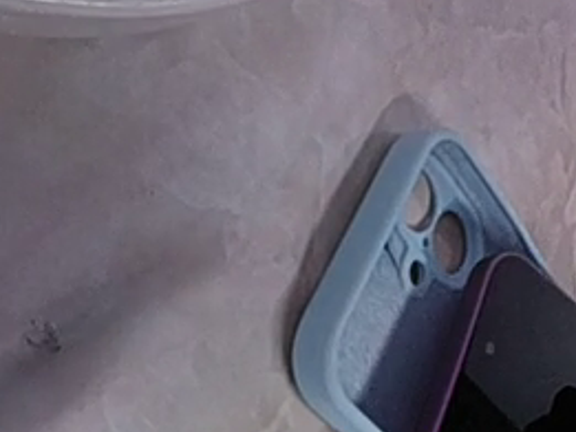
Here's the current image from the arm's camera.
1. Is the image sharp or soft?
Soft and slightly blurry
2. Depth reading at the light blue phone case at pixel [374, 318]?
The camera is 6.8 in from the light blue phone case at pixel [374, 318].
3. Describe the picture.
A dark phone with a purplish edge rests partly in a light blue case on a pale, mottled surface, with the edge of a whitish, rounded object at the top left.
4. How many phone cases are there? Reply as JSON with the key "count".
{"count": 1}
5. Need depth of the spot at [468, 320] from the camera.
It's about 7.3 in away.
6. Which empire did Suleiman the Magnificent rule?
The Ottoman Empire
